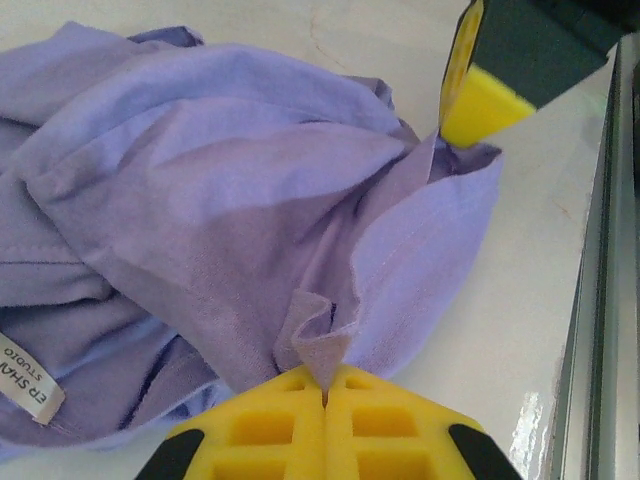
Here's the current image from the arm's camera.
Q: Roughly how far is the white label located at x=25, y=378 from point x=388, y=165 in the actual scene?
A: 16.4 centimetres
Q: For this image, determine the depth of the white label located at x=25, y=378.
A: 13.3 centimetres
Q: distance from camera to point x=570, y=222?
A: 24.5 centimetres
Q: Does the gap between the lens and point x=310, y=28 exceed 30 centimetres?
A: Yes
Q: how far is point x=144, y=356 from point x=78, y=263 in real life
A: 4.1 centimetres
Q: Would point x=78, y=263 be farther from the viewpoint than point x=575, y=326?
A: No
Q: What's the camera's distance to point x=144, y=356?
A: 14.4 centimetres
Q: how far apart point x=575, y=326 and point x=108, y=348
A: 21.4 centimetres
